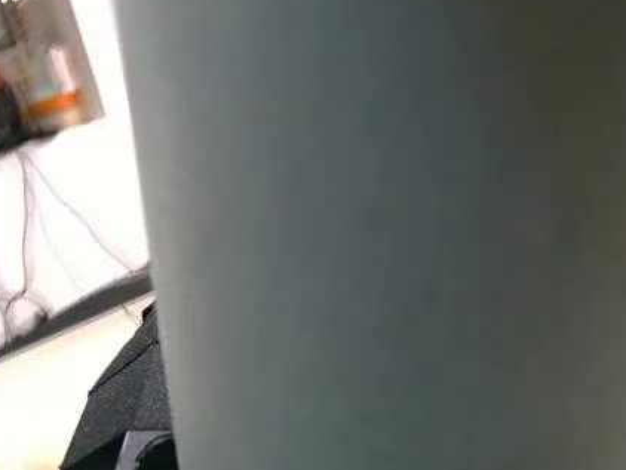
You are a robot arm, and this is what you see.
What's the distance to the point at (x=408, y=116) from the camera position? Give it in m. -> 0.044 meters
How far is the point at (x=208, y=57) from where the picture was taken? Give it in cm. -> 4.7 centimeters
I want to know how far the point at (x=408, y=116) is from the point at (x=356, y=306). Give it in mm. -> 17 millimeters
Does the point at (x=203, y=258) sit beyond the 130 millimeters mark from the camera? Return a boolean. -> false
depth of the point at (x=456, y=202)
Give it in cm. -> 4.6 centimeters
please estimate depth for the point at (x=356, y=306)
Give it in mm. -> 51 millimeters
